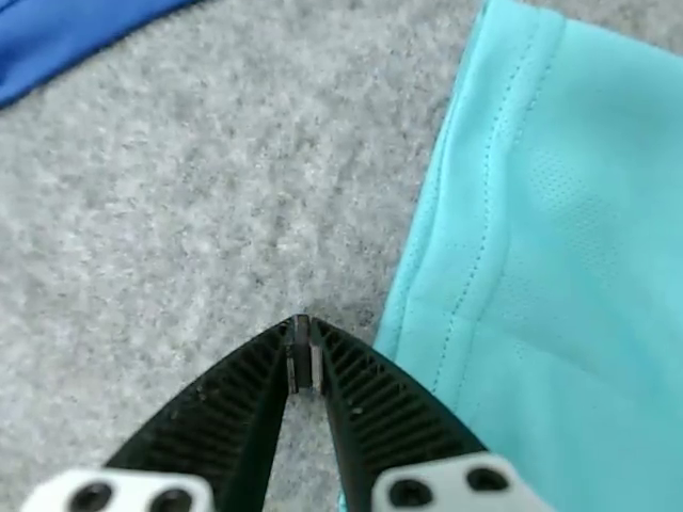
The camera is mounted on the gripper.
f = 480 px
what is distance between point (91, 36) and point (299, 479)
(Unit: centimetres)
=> about 12.6 centimetres
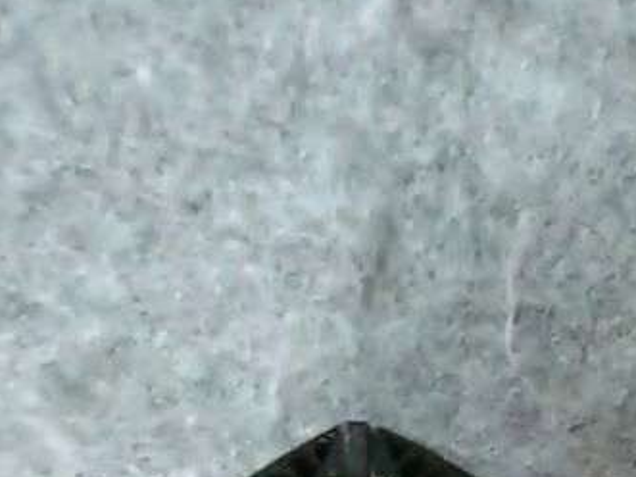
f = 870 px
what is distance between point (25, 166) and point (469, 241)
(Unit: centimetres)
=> about 5.9 centimetres
